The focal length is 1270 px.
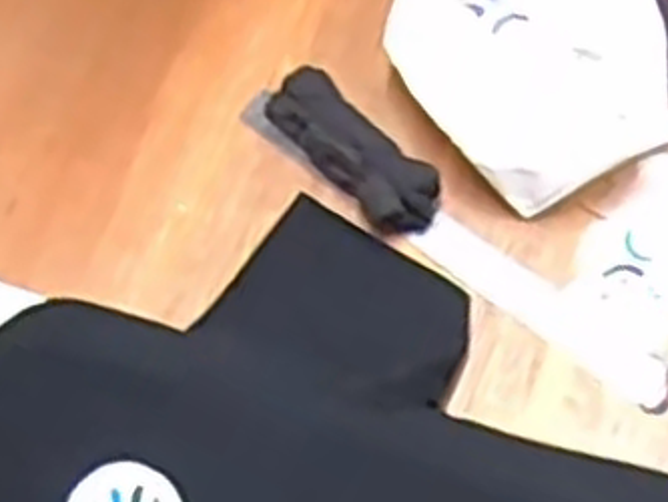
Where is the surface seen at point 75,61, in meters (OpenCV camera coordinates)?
(-0.174, -0.130, 0.919)

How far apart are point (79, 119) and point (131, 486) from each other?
0.33 meters

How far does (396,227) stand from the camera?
78.6 cm

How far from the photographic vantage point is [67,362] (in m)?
0.68

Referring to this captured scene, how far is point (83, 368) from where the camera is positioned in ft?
2.23

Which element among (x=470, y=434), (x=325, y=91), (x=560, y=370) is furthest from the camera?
(x=325, y=91)

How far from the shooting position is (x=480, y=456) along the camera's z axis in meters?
0.65

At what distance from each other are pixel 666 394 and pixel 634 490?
111mm

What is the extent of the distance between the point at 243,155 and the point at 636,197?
0.26m

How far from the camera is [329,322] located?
75.2cm

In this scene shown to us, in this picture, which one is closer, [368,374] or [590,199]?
[368,374]

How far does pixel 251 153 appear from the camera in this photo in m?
0.84

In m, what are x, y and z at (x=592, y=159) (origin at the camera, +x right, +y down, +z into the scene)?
(0.164, -0.059, 0.795)

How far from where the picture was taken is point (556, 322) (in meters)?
0.75

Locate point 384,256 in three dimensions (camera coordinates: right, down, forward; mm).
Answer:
(31, 3, 790)

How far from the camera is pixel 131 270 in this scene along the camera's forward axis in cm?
82.7

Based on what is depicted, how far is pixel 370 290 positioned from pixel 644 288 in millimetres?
167

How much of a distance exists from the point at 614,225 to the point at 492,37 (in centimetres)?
15.6

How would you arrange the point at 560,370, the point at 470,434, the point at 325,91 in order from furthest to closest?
the point at 325,91
the point at 560,370
the point at 470,434

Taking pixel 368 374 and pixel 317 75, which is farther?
pixel 317 75

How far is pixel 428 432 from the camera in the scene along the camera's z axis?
65.8 cm

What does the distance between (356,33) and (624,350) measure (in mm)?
289

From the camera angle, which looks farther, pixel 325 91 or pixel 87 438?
pixel 325 91
